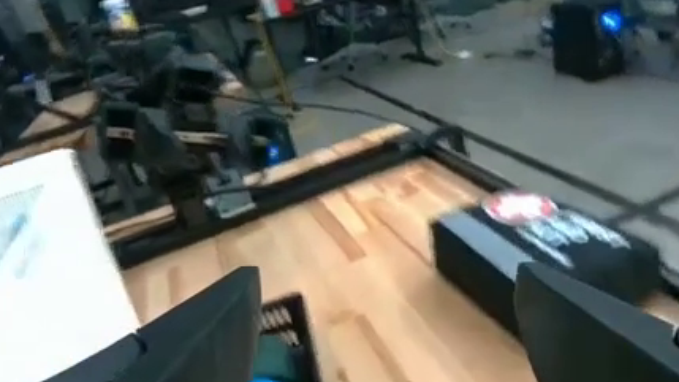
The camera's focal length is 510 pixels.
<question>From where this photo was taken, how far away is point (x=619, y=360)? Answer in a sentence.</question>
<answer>The range from the camera to point (x=619, y=360) is 7.1 centimetres.</answer>
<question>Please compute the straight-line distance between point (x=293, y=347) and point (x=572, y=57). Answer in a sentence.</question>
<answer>The straight-line distance between point (x=293, y=347) and point (x=572, y=57) is 357.7 centimetres.</answer>
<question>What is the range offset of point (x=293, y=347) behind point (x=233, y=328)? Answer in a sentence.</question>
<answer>The range offset of point (x=293, y=347) beyond point (x=233, y=328) is 37.5 centimetres.</answer>
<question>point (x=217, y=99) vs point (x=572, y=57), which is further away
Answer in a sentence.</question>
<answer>Comparing how far point (x=217, y=99) and point (x=572, y=57) are from the camera, the farther is point (x=572, y=57).</answer>
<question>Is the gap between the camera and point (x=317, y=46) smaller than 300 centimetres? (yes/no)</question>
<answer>No</answer>
